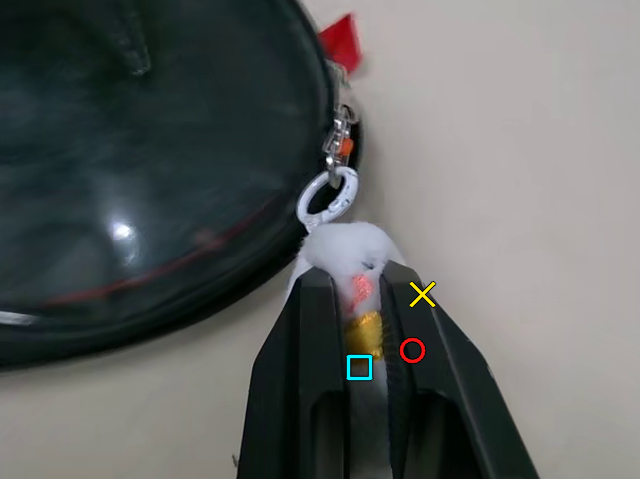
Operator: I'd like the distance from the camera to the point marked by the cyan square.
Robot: 7.8 centimetres
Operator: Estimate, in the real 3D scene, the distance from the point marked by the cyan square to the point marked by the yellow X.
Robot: 1.8 centimetres
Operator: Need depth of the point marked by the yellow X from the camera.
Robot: 7.8 centimetres
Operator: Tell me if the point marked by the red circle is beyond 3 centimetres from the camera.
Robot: Yes
